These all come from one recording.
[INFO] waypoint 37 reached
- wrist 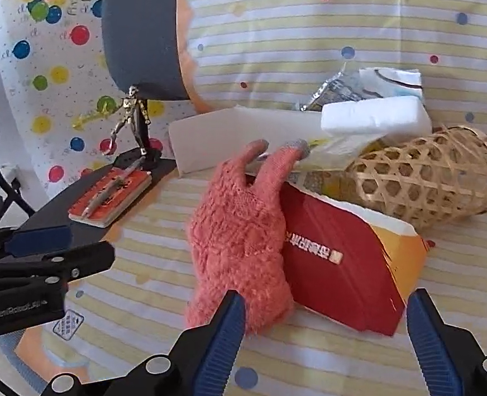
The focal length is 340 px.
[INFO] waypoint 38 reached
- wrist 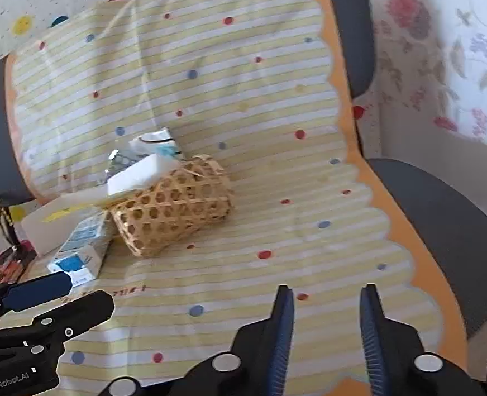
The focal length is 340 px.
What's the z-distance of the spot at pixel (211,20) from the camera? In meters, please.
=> Approximately 0.475m
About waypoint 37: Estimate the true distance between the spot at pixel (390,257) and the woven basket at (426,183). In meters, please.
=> Approximately 0.072m
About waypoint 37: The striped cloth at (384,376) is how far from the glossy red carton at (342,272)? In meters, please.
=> Approximately 0.074m
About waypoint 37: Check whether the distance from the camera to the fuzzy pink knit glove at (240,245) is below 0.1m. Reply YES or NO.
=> NO
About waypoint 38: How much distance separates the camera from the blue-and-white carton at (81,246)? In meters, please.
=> Approximately 0.401m
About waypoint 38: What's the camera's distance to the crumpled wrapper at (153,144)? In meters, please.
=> Approximately 0.496m
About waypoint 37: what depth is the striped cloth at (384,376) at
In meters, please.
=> Approximately 0.178m
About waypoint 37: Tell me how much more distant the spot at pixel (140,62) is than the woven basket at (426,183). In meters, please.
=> Approximately 0.249m
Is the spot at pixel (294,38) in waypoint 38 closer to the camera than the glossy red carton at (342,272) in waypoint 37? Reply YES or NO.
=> NO
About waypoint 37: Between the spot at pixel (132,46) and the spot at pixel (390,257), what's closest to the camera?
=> The spot at pixel (390,257)
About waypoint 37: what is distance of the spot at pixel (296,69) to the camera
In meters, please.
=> Approximately 0.380m
